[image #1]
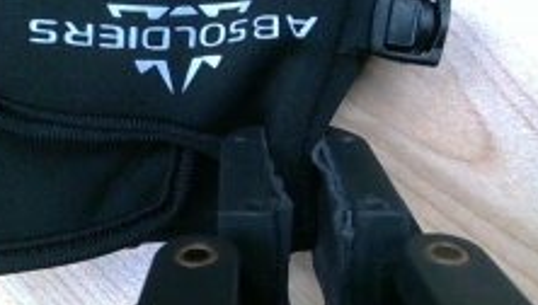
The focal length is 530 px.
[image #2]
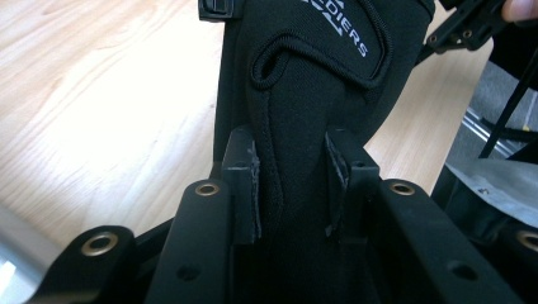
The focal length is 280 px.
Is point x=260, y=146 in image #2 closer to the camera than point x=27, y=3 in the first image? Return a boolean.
False

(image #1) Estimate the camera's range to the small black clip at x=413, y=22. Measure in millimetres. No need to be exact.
78 mm

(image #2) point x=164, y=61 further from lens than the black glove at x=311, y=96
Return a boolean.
True

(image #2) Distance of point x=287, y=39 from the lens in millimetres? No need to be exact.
87 mm

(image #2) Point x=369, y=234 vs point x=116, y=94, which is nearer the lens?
Point x=369, y=234

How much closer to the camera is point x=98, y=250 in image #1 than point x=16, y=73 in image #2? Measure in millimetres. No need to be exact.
157 mm

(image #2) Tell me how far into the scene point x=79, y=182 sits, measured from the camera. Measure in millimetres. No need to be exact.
224 mm

